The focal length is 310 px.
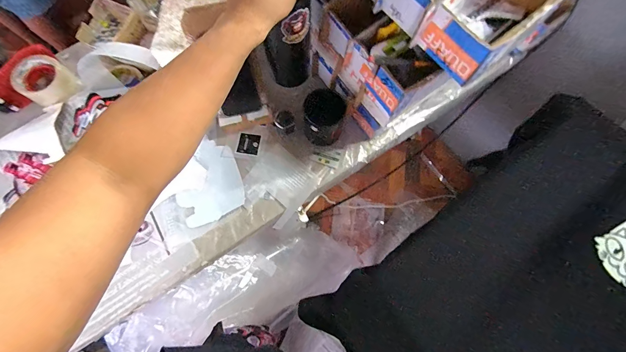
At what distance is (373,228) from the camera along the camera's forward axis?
4.644 ft

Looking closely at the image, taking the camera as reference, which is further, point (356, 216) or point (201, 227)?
point (356, 216)

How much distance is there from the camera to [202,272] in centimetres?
72.5

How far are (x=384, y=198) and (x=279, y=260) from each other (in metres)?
0.763

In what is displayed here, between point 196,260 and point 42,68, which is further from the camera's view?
point 42,68

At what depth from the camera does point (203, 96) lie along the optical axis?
323 millimetres

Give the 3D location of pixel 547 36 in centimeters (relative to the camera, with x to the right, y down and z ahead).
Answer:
(55.5, -33.1, 72.4)

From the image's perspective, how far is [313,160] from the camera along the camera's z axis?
0.645 metres

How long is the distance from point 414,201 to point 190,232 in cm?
109.9

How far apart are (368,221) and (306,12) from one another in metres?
1.128

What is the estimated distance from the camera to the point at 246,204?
61.9cm

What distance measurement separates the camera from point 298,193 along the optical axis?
62.6cm

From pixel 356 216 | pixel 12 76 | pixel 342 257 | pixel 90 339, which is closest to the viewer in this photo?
pixel 90 339

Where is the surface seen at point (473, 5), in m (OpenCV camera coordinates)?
(0.234, -0.248, 0.445)

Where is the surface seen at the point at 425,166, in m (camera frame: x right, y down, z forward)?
(0.530, -0.045, 1.432)

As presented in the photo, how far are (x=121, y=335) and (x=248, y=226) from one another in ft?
1.287

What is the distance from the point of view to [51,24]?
1.372 metres

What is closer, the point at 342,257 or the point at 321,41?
the point at 321,41

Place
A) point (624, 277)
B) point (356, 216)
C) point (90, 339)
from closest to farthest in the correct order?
point (624, 277) → point (90, 339) → point (356, 216)

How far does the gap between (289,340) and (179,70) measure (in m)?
1.237

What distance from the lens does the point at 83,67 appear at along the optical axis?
638mm

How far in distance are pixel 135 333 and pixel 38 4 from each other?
1421mm

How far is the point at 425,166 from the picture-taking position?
1.432 meters
